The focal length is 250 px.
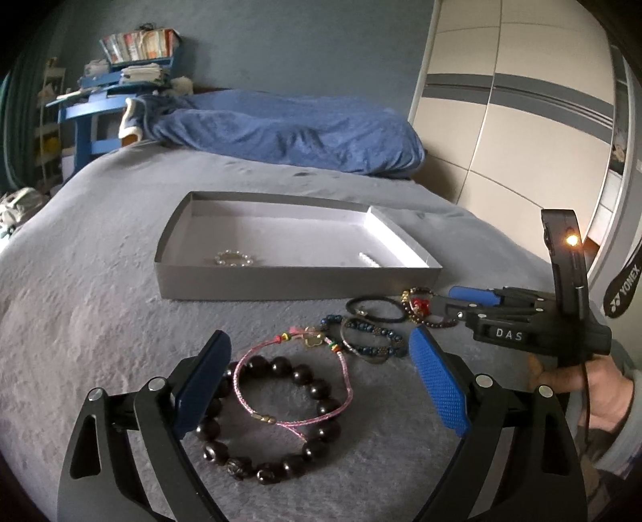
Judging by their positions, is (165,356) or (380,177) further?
(380,177)

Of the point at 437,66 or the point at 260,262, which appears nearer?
the point at 260,262

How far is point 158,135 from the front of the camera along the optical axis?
723 mm

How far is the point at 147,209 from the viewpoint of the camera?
31.0 centimetres

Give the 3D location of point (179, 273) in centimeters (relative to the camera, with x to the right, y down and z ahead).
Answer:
(-10.7, 0.6, 16.4)

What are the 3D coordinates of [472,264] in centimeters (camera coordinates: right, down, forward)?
(27.8, -0.2, 39.3)

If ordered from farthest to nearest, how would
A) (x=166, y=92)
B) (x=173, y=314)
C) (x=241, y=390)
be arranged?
(x=166, y=92)
(x=173, y=314)
(x=241, y=390)

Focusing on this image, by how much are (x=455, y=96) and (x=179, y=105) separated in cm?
182.2

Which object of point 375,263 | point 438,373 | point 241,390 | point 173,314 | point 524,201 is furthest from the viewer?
point 524,201

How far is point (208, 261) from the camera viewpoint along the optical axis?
233mm

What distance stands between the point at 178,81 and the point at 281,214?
5.139ft

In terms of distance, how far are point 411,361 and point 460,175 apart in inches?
65.24

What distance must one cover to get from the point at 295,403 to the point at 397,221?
44.7cm

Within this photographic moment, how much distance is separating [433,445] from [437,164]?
1902mm

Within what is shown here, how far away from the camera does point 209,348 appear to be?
88 mm

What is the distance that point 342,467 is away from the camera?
10.0 centimetres

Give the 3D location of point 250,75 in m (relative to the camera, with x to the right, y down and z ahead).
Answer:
(-0.493, -1.318, 1.296)

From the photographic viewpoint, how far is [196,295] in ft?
0.596

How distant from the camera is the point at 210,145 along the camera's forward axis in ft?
2.726

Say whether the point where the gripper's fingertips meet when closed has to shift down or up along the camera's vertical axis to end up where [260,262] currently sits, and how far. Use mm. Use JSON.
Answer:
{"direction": "up", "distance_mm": 37}

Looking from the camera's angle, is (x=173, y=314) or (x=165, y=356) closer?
(x=165, y=356)

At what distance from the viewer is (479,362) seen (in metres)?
0.185

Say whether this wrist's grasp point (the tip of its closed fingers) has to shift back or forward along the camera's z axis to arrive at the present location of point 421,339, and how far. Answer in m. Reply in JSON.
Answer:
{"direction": "back", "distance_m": 0.031}

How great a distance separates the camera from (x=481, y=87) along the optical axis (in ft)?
3.555

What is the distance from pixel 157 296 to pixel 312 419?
0.161 m

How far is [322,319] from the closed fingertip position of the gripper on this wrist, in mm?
72

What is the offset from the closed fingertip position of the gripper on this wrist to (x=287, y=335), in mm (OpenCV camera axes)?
(-23, 13, 33)
